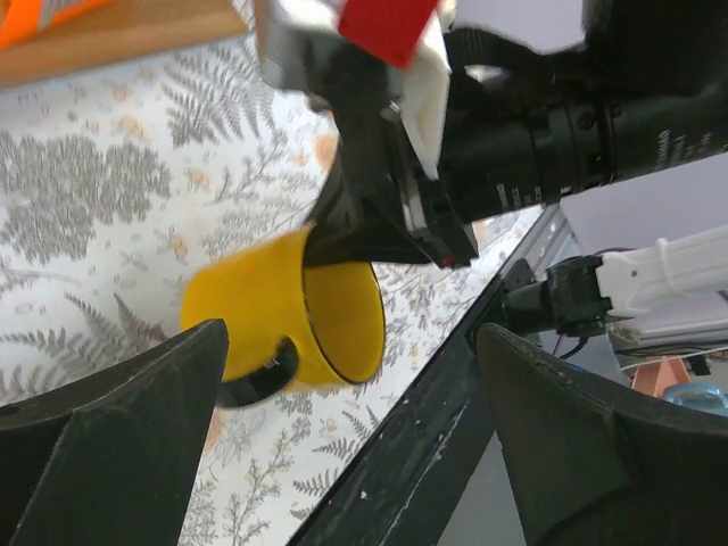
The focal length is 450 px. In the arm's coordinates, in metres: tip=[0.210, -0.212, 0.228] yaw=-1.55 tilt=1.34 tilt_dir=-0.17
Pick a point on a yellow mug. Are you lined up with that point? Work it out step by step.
Yellow mug: pixel (304, 324)
Going straight down, the gripper lands at: (270, 357)
Error right in the picture ≈ 0.009 m
Error up in the picture ≈ 0.015 m
Picture right, in the arm's axes = (cos(yaw), sin(yaw)) = (cos(-1.55), sin(-1.55)) = (0.021, -1.000)
Picture up, in the arm's axes = (-sin(yaw), cos(yaw)) = (1.000, 0.021)
Move = error right · picture right + error up · picture up = 0.009 · (0.021, -1.000) + 0.015 · (1.000, 0.021) = (0.015, -0.009) m
New position = tip + move = (0.210, -0.212) + (0.015, -0.009) = (0.225, -0.221) m
Distance to move = √(0.015² + (-0.009)²) = 0.017 m
Lined up (within 0.02 m)? 0.017 < 0.02, so yes
